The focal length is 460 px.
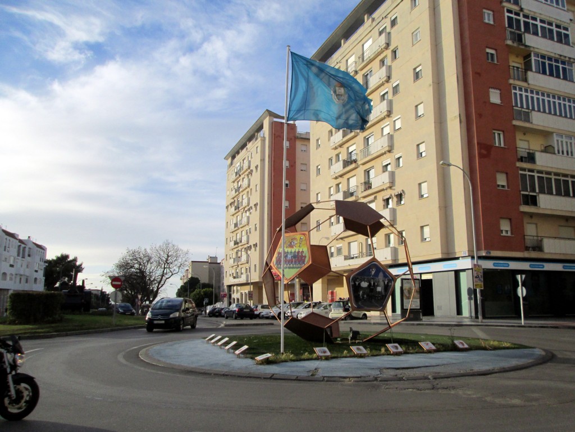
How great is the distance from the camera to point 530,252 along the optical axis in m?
31.6

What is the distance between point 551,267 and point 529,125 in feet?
33.3

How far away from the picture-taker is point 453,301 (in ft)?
102

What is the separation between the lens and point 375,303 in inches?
495

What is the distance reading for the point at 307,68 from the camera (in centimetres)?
1325

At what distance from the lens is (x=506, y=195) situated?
31641 millimetres

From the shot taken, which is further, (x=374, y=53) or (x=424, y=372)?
(x=374, y=53)

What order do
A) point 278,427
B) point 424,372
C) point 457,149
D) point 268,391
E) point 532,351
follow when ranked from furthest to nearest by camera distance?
point 457,149, point 532,351, point 424,372, point 268,391, point 278,427

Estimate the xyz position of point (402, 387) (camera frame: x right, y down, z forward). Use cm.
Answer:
(202, 299, 812)

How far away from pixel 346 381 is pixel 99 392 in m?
4.30

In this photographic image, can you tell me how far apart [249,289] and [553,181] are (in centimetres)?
4550

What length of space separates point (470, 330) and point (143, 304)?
48238 mm

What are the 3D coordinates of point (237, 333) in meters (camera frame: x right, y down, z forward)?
(-2.13, 5.04, 19.88)

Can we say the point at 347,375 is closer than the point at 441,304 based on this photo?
Yes

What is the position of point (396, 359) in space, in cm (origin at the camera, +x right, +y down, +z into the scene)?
(251, 331, 1071)

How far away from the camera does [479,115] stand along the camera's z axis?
31891 millimetres

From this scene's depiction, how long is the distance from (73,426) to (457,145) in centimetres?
3063

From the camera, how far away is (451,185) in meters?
32.2

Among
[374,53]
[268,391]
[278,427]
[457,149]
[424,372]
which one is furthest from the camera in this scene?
[374,53]

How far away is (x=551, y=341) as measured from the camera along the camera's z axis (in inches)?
625

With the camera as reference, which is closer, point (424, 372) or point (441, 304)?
point (424, 372)

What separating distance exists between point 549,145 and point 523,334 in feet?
67.4

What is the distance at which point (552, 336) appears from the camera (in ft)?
58.7
